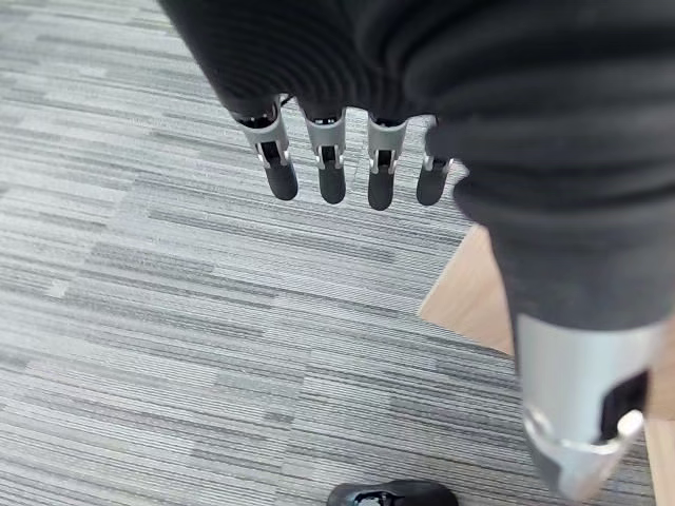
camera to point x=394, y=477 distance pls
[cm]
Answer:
42
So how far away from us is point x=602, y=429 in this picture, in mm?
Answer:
74
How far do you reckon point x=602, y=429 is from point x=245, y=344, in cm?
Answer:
46
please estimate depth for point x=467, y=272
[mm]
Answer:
321
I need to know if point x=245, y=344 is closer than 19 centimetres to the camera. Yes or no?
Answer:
No
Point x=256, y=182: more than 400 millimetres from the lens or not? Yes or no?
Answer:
Yes
